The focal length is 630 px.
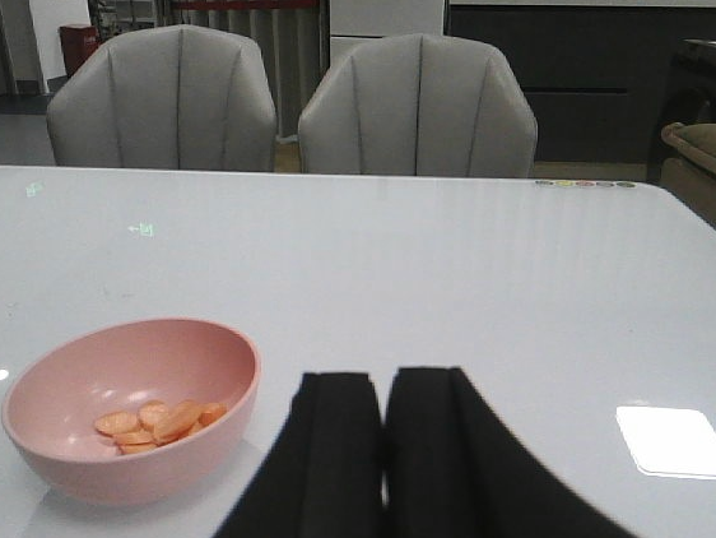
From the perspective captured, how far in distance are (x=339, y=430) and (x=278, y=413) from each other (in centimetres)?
33.1

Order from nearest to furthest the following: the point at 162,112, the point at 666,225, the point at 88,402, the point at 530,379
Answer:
1. the point at 88,402
2. the point at 530,379
3. the point at 666,225
4. the point at 162,112

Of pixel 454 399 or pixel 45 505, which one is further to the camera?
pixel 45 505

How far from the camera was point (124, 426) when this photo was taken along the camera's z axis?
386 mm

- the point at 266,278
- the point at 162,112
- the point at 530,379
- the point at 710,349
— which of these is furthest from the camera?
the point at 162,112

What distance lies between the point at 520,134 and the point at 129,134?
839 mm

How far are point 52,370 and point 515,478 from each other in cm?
35.1

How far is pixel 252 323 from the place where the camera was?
1.730ft

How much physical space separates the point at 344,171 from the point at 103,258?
27.97 inches

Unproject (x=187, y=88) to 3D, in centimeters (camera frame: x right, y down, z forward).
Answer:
(-37.4, -39.7, 137.9)

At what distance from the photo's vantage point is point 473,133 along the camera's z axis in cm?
127.0

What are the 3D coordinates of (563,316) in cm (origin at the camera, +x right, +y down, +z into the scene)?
(17.6, 4.1, 53.7)

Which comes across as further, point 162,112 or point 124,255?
point 162,112

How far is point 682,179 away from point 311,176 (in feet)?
3.399

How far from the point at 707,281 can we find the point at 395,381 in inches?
23.10

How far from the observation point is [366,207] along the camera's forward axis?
2.576ft

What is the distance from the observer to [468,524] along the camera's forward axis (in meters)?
0.083

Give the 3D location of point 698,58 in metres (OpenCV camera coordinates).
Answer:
(1.026, -0.635, 1.864)

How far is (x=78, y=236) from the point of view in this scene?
0.698 metres

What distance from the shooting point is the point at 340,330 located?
514 millimetres

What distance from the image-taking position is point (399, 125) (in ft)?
4.321

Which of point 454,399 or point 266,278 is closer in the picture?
point 454,399

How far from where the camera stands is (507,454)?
0.087 m
